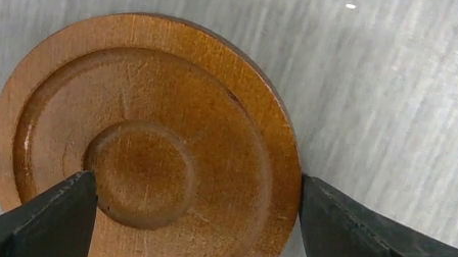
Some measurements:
the round brown coaster at (x=179, y=113) horizontal offset from tool tip ... left by 5 mm
forward TCP travel left to the round brown coaster at (x=179, y=113) ... 15 mm
